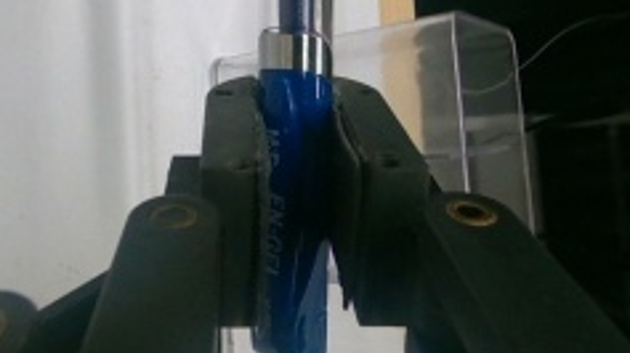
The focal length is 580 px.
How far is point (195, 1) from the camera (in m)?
0.232
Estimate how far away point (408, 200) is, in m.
0.076
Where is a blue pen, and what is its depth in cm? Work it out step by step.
Location: (299, 35)
Endpoints: (264, 91), (330, 91)
Span in pixels = 330 - 264 = 66 px
Actual span ≈ 1.1 cm
Depth = focal length × actual span / span in pixels = 580 × 1.1 / 66 = 9.7 cm
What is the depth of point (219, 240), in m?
0.067
